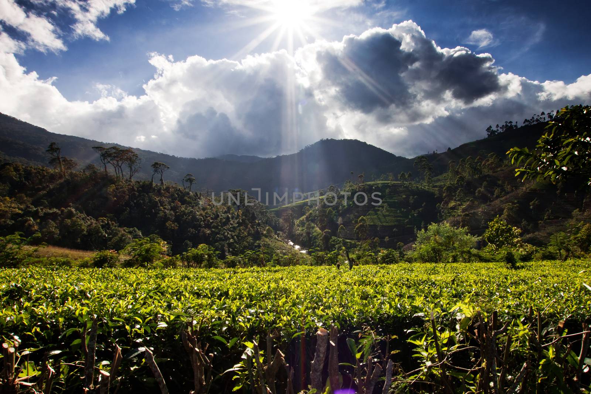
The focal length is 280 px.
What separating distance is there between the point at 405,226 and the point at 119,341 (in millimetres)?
80954

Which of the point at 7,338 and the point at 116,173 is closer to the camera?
the point at 7,338

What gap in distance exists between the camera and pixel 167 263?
14578mm

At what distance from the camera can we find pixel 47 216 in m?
48.2

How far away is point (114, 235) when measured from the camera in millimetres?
50969

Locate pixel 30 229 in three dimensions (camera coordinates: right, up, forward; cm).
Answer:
(-4119, -505, 4341)

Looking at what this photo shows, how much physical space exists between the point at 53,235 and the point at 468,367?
183 feet

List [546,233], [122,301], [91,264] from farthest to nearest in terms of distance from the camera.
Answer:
[546,233], [91,264], [122,301]

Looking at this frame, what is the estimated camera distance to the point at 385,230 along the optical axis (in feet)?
250

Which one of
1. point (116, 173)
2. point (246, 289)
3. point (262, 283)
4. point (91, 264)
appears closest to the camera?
point (246, 289)

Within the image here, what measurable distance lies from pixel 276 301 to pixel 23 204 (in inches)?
2672

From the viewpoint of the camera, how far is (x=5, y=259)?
34.3 ft

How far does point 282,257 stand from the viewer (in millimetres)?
18266

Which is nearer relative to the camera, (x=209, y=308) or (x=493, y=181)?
(x=209, y=308)

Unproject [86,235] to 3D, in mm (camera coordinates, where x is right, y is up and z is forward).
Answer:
(-34786, -6347, 46594)

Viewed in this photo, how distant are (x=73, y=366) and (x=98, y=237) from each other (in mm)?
55774

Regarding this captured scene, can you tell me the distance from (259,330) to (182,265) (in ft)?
49.3

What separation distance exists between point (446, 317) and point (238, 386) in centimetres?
205

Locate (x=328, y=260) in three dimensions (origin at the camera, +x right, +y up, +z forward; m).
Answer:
(2.15, -4.11, 18.17)

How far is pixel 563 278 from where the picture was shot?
602 centimetres

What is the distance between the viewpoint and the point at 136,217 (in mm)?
61969

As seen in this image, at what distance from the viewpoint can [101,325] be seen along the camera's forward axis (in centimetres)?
226

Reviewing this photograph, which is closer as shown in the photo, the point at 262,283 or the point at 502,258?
the point at 262,283
